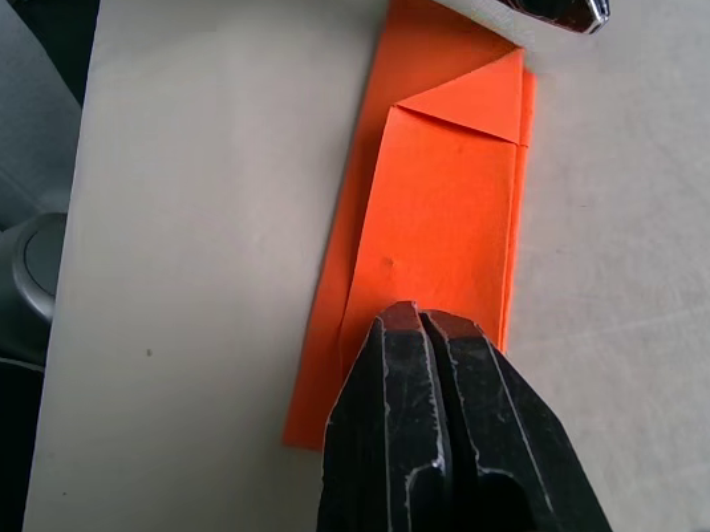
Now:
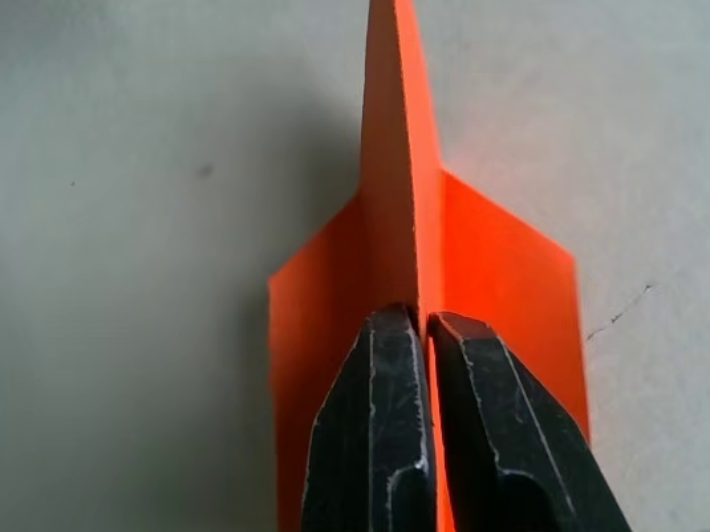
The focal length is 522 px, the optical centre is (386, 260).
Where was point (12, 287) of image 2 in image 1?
[199, 106]
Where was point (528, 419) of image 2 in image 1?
on the gripper
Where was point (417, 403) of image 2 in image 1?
on the gripper
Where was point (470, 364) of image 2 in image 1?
on the gripper
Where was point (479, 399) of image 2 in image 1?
on the gripper
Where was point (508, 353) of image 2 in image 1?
on the gripper
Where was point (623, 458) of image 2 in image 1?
out of view
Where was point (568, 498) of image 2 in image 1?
on the gripper
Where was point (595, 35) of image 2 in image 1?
out of view
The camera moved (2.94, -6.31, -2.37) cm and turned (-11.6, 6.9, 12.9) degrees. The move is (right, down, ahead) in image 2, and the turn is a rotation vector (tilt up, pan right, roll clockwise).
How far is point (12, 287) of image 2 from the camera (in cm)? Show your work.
Match in image 1: (199, 106)
Lens distortion: small
With the camera's turn undone = (199, 106) rotated by (11.6, -6.9, -12.9) degrees = (59, 31)
Disparity in y = 31 - 287 = -256 px
Pixels from centre = 31 - 260 = -229 px
Depth = (focal length · move down - pixels from centre · move ahead) / disparity = (522 · (-6.31) - (-229) · (-2.37)) / (-256) = (-3293.82 - 542.73) / (-256) = -3836.55 / (-256) = 15.0 cm
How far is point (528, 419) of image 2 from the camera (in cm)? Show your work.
Match in image 1: it moves with the camera, so can't triangulate
Estimated depth ≈ 6.7 cm
